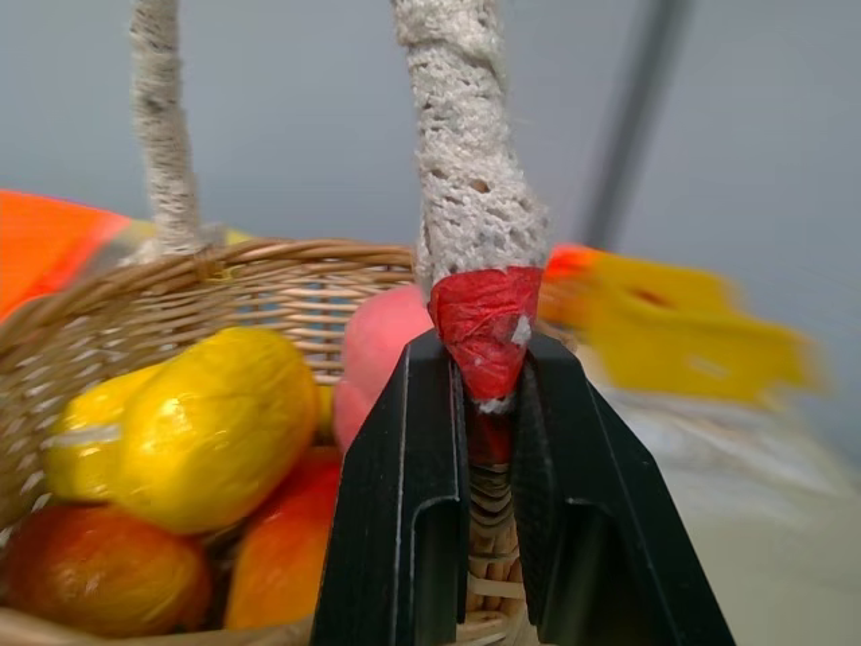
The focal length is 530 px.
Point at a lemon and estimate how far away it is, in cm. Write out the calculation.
Location: (222, 423)
Endpoints: (133, 513), (296, 349)
Size in the image = sqrt((296 - 133)^2 + (513 - 349)^2) = 231 px
Physical size ≈ 7.1 cm
Depth = focal length * physical size / size in the image = 530 * 7.1 / 231 = 16.3 cm
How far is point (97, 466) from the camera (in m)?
0.17
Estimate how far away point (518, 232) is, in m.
0.07
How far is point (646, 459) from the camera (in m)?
0.07
